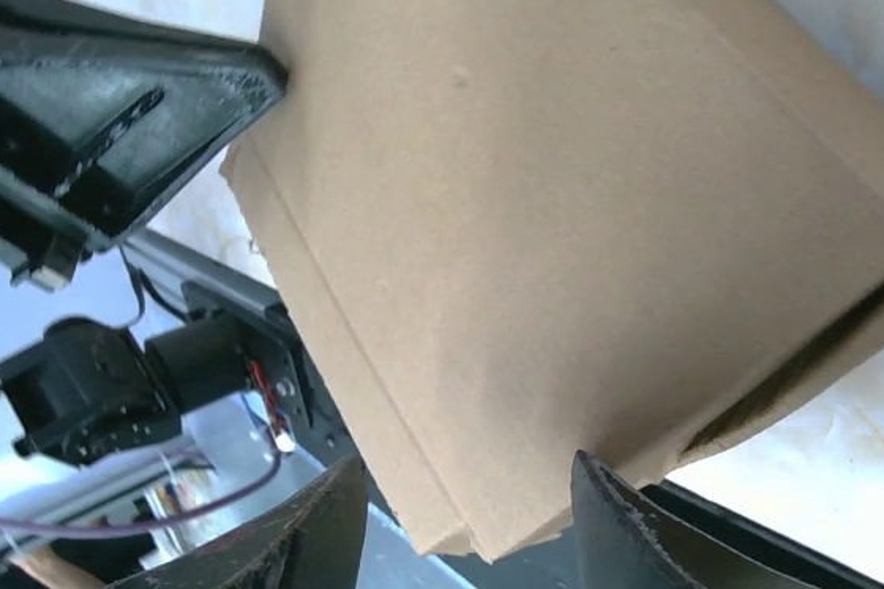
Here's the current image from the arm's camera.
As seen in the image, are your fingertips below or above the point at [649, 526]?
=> Above.
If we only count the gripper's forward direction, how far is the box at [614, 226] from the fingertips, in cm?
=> 2.7 cm.
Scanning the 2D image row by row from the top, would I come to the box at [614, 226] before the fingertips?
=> Yes.
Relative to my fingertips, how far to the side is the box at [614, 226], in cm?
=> 3.1 cm right.
